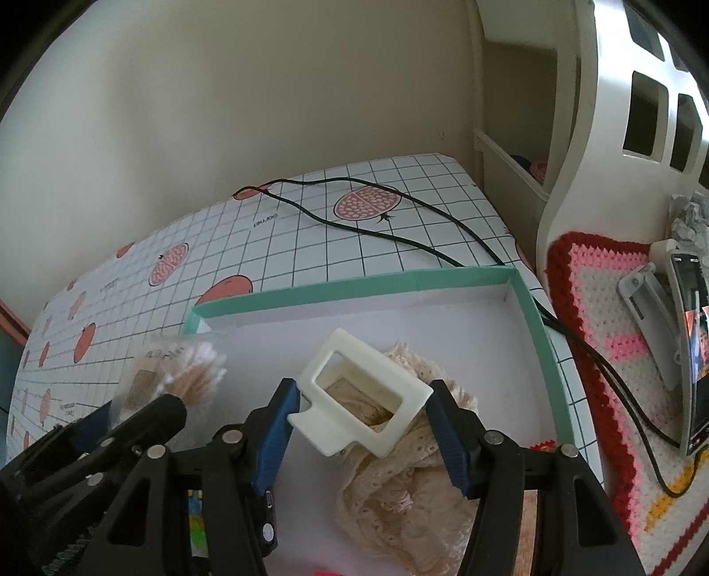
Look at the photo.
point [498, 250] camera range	20.1 cm.
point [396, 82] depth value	28.6 cm.
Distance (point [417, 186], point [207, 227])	26.3 cm.
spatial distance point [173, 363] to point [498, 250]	24.9 cm.
